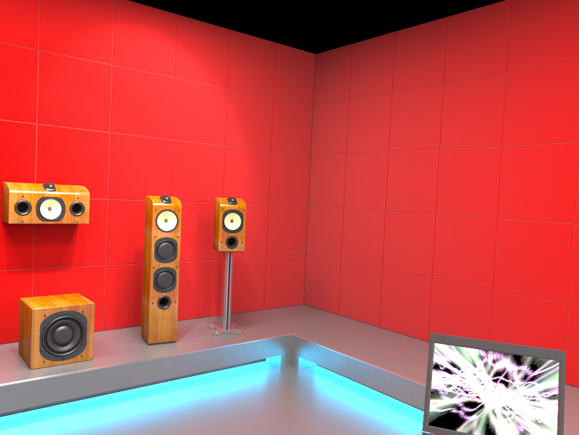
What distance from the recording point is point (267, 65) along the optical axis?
4611 millimetres

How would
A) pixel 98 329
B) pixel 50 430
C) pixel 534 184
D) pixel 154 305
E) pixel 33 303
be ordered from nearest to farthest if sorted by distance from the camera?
pixel 50 430 < pixel 33 303 < pixel 534 184 < pixel 154 305 < pixel 98 329

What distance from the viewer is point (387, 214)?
4.24m

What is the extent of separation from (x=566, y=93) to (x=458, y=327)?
1758 mm

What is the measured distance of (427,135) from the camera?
394 centimetres

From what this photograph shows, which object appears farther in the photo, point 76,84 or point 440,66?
point 440,66

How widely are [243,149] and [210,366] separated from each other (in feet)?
6.35

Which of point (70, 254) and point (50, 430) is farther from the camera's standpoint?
point (70, 254)

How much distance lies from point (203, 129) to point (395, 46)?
1757 millimetres

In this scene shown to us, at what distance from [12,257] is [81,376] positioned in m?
1.02

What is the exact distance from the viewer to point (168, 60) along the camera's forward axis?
13.1 feet

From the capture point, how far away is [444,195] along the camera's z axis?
381cm

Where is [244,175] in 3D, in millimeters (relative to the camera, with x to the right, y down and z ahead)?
(-406, -375, 4528)

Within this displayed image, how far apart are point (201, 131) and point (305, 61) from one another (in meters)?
1.37

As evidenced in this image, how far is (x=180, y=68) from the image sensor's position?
4.07 metres

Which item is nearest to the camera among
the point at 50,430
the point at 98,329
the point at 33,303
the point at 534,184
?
the point at 50,430

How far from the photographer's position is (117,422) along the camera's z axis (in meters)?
2.87

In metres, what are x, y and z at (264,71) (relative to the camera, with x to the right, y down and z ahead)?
(-0.23, -1.34, 4.60)

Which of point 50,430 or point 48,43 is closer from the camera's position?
point 50,430

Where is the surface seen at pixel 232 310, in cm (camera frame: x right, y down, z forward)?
(-51, 84, 454)

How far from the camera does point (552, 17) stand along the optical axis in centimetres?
321

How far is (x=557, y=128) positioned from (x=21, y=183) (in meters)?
3.48

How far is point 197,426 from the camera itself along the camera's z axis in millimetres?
2872
